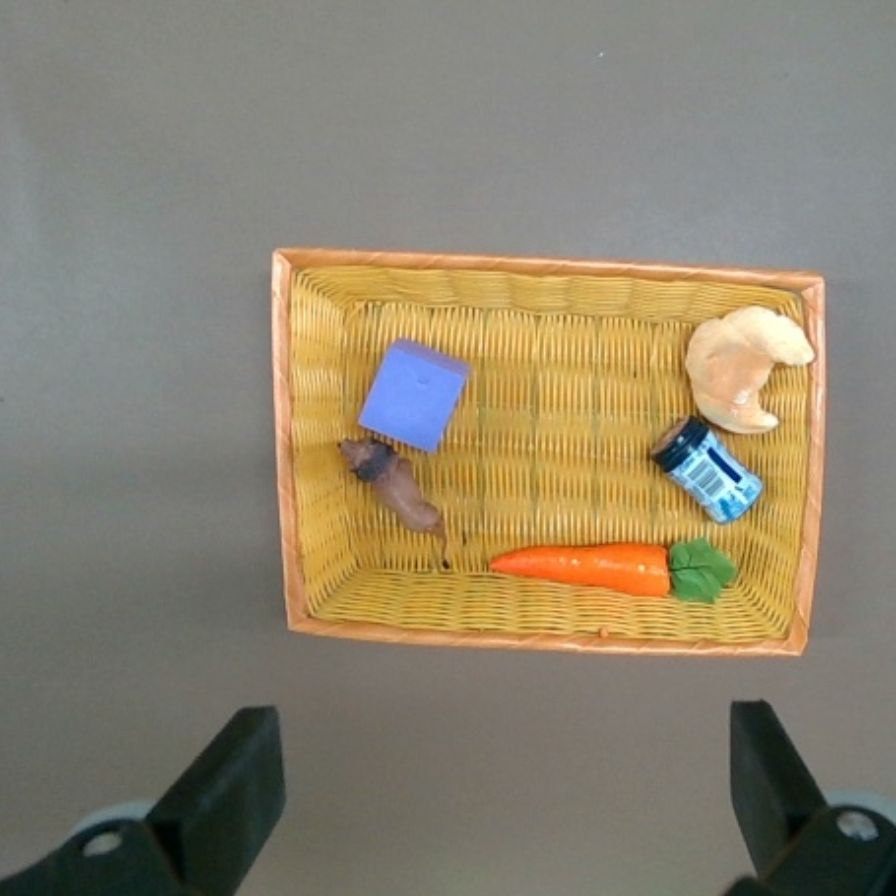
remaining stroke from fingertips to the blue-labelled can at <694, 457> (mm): 404
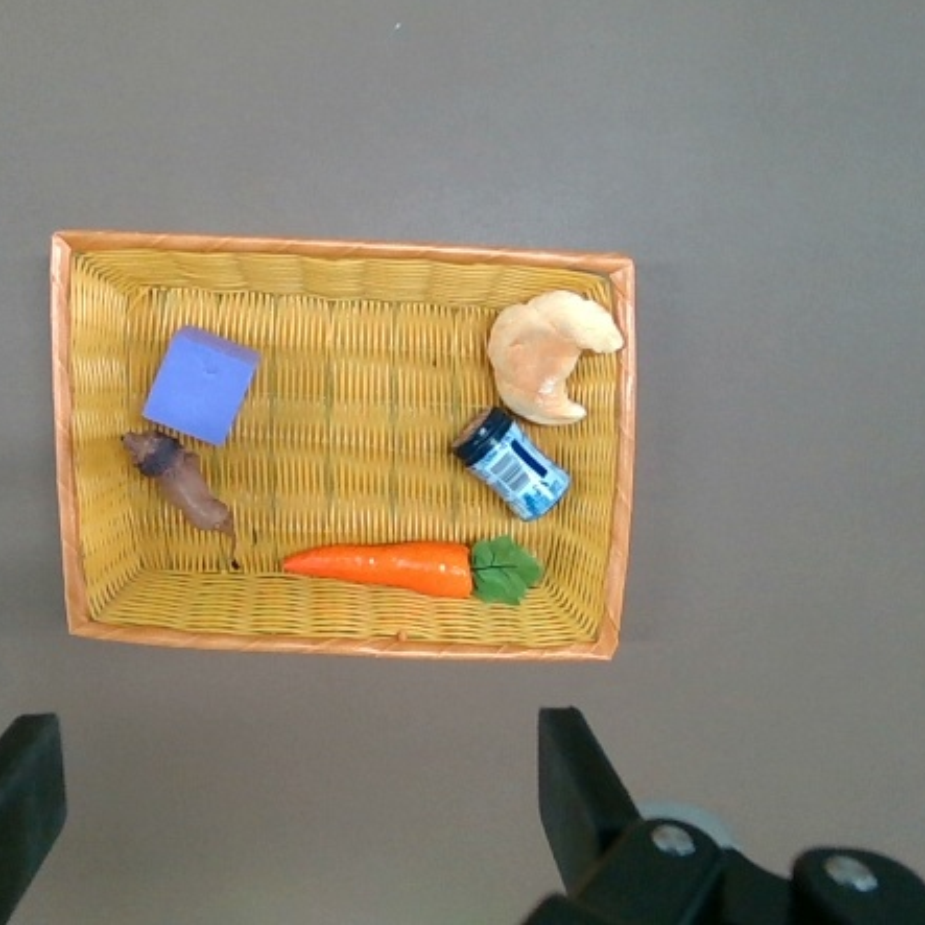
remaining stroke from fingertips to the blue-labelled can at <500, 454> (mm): 406
